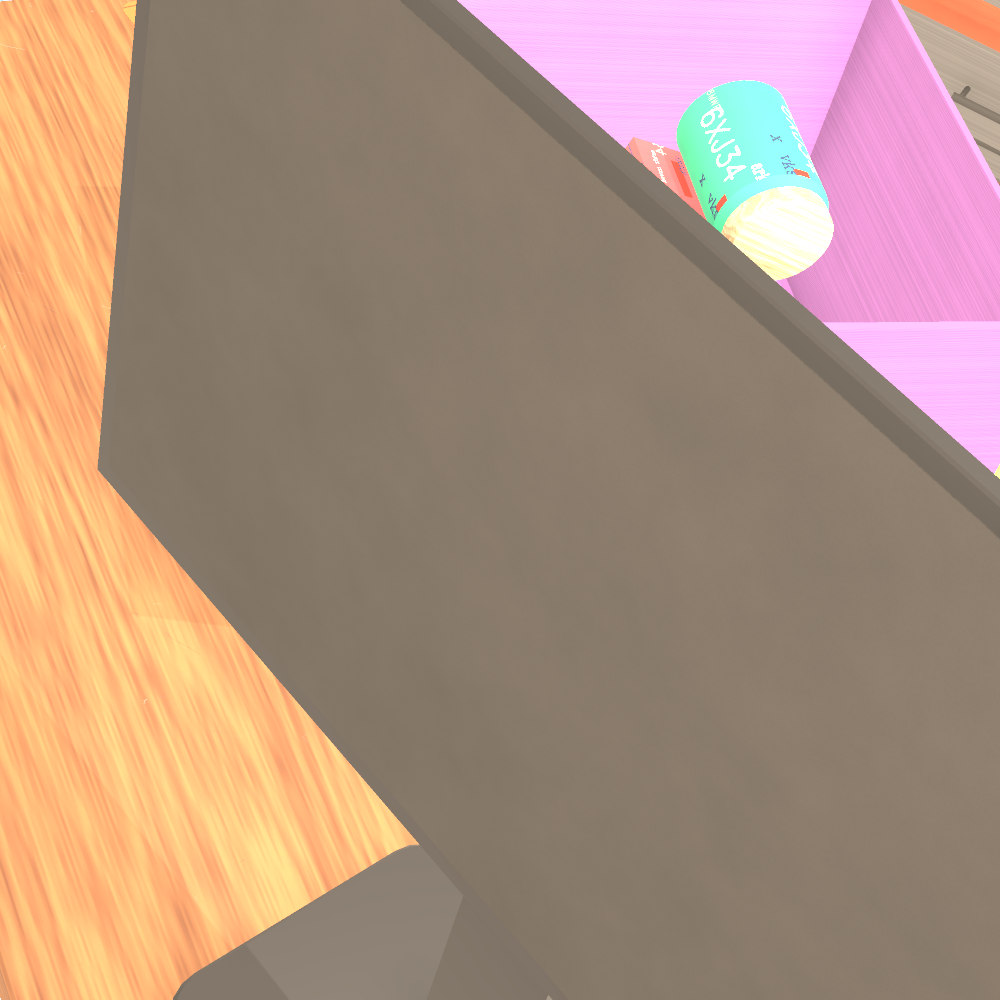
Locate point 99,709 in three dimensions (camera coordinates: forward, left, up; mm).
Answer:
(1052, 203, -106)

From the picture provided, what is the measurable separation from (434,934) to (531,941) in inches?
7.27

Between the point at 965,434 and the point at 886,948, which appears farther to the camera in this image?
the point at 965,434

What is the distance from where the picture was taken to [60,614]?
1086 millimetres

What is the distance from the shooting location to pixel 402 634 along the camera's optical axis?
80.0 centimetres

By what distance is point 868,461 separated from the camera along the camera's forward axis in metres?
0.567

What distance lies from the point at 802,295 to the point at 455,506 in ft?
2.206

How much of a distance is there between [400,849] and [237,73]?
0.434 meters

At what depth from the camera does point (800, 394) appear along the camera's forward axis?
1.894 ft

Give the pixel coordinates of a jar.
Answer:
(756, 176)

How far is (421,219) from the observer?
2.242 feet

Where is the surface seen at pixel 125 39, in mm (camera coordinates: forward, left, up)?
(1415, 255, 314)

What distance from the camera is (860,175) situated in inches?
50.16

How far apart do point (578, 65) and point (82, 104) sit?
342mm

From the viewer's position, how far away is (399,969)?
0.977 m

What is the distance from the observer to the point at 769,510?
607mm

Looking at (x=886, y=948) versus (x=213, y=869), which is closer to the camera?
(x=886, y=948)

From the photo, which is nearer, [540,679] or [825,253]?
[540,679]
